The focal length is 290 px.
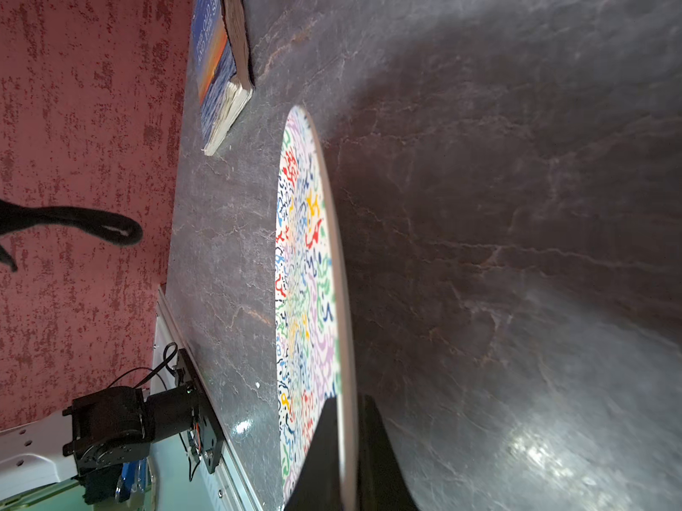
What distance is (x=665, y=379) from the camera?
10.6cm

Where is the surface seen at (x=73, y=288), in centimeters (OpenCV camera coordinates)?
(-53.8, 6.2, 58.9)

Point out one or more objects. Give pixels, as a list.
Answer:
- plate (305, 288)

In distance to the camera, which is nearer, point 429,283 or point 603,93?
point 603,93

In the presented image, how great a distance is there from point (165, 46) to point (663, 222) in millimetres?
716

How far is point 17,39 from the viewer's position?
0.428 m

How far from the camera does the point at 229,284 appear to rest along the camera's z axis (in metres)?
0.393

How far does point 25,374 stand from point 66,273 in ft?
0.710

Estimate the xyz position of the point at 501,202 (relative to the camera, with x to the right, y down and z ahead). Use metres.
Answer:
(0.082, -0.026, 0.144)

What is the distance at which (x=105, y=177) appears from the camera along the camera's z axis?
0.554 m

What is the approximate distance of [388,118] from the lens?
195 mm

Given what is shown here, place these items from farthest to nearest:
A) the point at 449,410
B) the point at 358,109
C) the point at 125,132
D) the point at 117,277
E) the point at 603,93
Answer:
1. the point at 117,277
2. the point at 125,132
3. the point at 358,109
4. the point at 449,410
5. the point at 603,93

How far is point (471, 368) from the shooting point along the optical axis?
15.7cm

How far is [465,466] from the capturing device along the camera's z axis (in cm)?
16.0

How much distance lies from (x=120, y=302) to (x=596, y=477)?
2.648 ft

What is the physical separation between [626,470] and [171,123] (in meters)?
0.739

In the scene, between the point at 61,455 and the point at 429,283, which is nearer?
the point at 429,283

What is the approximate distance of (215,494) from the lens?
427 millimetres
